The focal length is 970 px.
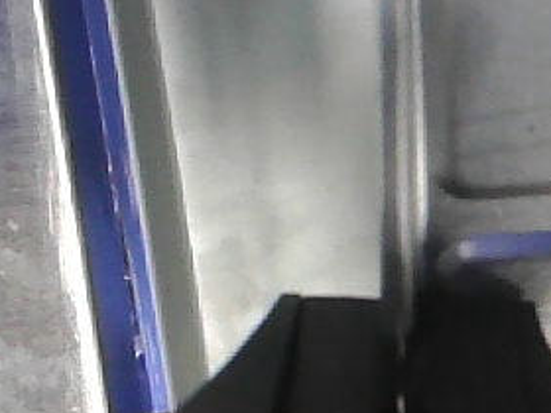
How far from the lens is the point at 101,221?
0.265 meters

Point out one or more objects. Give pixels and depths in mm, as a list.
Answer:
- grey tray (252, 85): 268 mm

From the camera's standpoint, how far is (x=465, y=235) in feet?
0.430

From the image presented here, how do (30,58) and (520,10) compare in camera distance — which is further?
(30,58)

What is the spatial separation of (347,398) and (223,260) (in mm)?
203

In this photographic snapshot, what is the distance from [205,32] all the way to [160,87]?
45 mm

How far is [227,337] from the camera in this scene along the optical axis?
27.7 centimetres

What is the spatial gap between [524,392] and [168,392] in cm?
18.4

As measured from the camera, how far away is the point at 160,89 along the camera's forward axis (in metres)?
0.310

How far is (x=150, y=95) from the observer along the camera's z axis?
0.308 metres

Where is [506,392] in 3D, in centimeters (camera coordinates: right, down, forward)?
(2.2, 1.8, 9.1)

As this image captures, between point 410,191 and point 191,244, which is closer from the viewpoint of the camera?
point 410,191

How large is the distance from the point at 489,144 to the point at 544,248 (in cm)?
1.8

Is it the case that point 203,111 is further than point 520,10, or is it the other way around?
point 203,111

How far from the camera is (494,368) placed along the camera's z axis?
0.095 m

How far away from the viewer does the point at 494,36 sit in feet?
0.419

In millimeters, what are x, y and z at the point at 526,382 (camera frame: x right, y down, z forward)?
(24, 17, 94)

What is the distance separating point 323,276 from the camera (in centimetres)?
25.4
